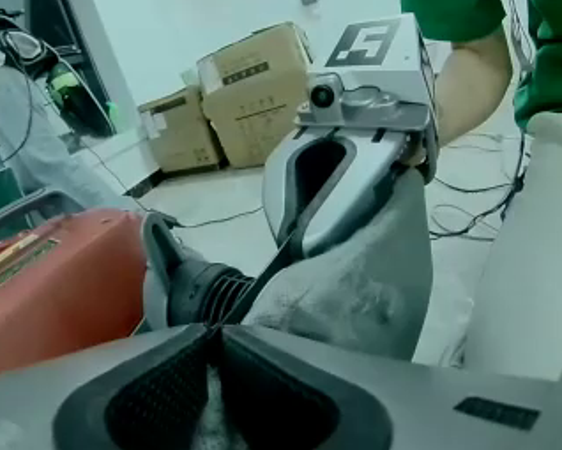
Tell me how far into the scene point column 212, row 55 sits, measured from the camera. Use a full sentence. In camera coordinates, point column 212, row 55 has a depth of 115.6 centimeters.
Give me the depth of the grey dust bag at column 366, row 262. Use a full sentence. The depth of the grey dust bag at column 366, row 262 is 14.3 centimeters.
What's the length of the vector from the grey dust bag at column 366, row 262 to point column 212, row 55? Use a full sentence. The straight-line distance between the grey dust bag at column 366, row 262 and point column 212, row 55 is 138.4 centimeters.
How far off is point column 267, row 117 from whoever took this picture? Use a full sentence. The camera sees point column 267, row 117 at a depth of 125.3 centimeters.
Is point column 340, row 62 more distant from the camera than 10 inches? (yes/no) No
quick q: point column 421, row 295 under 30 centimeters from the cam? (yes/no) Yes
